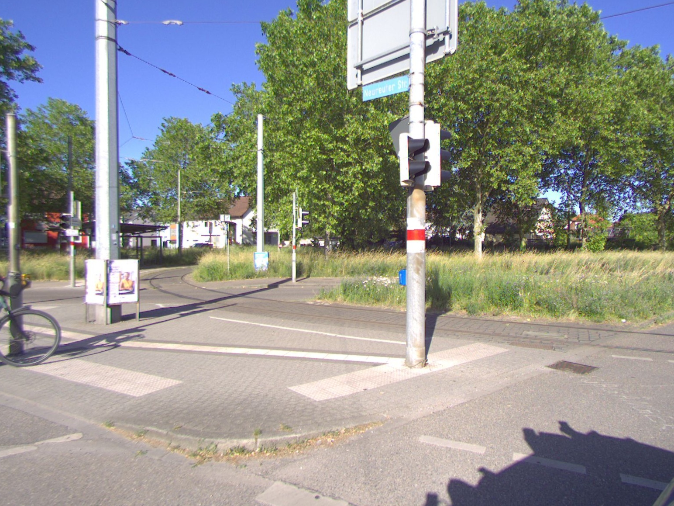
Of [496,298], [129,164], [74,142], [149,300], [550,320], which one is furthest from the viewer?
[129,164]

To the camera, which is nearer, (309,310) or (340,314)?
(340,314)

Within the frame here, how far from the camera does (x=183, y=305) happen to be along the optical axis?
447 inches

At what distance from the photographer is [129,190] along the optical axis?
46985mm

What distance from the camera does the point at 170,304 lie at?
454 inches

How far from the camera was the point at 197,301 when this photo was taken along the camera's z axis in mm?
12391

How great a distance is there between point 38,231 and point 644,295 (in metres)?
63.5

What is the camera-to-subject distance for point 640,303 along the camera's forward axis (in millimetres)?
9227

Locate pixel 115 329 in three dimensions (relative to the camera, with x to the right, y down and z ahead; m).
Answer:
(-4.04, 1.34, 8.08)

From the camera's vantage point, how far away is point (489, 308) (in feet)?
32.1

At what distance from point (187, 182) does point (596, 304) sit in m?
45.8

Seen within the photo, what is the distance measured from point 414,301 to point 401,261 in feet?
32.7

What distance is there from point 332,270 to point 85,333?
43.1 feet

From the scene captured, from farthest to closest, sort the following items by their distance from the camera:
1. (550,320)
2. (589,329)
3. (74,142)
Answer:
(74,142) → (550,320) → (589,329)

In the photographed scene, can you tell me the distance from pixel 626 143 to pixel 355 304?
111ft

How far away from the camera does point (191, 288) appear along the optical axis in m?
16.3

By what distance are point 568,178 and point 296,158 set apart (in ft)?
84.4

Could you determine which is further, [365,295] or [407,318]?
[365,295]

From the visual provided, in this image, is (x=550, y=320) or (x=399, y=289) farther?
(x=399, y=289)

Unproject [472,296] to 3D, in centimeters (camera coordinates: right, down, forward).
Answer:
(322, 101, 1020)

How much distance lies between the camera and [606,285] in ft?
35.8

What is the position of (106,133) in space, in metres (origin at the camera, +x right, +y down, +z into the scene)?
(-4.67, -2.32, 8.94)

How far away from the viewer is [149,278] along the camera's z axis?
20.7 m
